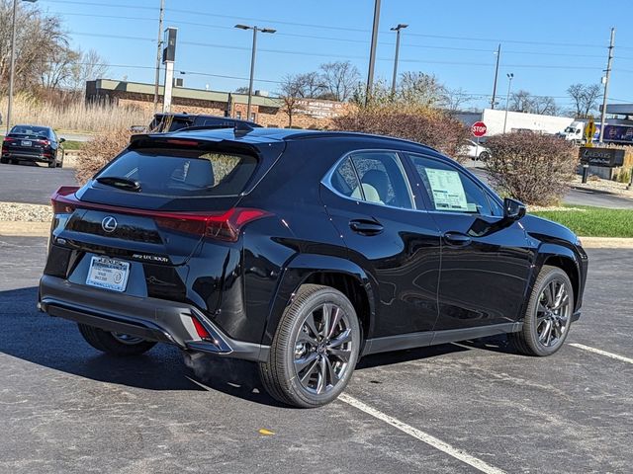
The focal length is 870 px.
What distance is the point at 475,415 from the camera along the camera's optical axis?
550 cm

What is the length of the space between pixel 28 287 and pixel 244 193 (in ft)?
15.1

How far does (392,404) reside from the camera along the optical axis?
5.61m

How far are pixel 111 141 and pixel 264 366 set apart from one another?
1107cm

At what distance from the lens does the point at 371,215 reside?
566 cm

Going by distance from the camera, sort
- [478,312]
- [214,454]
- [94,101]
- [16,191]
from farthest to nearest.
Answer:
[94,101], [16,191], [478,312], [214,454]

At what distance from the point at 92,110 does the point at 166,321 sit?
51312 mm

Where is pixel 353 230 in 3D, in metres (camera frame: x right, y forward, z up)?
(0.23, 5.48, 0.04)

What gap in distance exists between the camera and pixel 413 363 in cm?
679

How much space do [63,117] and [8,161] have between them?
22833 mm

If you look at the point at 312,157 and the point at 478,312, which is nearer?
the point at 312,157

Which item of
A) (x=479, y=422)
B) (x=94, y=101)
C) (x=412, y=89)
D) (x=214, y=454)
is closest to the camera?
(x=214, y=454)

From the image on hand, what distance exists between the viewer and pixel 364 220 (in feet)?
18.3

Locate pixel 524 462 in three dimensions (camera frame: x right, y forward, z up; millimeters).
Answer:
(1120, 4672, -1215)

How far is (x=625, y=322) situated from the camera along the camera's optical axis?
30.1 feet

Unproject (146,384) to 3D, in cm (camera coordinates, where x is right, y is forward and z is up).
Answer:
(-112, 571, -97)

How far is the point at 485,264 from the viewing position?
6527 mm

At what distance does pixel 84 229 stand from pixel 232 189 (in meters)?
0.99

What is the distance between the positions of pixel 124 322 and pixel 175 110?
67150 millimetres

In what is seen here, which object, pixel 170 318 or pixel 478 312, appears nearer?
pixel 170 318

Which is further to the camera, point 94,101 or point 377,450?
point 94,101

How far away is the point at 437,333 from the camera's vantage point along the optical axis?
6.19m

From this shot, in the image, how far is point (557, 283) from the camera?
7422 mm
